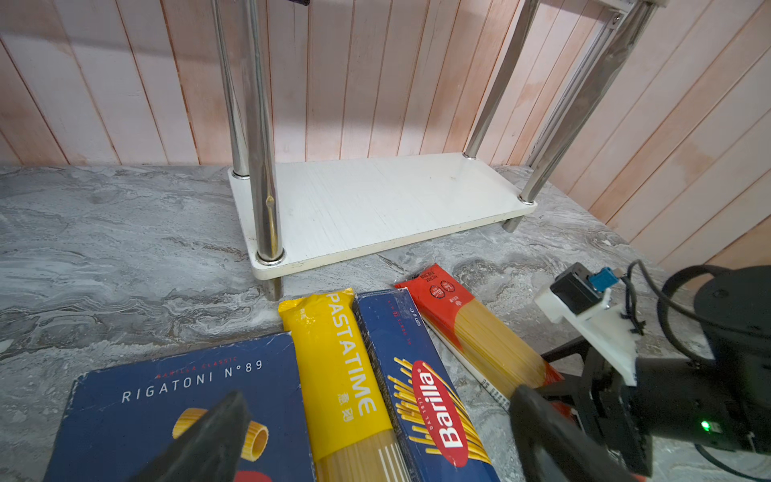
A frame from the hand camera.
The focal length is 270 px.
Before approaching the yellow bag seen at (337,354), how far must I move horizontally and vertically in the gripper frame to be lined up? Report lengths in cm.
3.7cm to the left and 11.8cm down.
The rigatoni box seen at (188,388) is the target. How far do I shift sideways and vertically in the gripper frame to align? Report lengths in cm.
13.3cm to the left and 8.1cm down.
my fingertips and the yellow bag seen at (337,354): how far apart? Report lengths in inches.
~7.1in.
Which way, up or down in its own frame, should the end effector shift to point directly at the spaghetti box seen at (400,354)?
Down.
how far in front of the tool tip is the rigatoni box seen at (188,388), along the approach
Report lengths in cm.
~7.0cm.
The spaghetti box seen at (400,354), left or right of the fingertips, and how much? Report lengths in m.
0.026m to the right.
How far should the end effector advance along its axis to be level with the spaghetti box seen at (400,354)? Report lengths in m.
~0.137m.
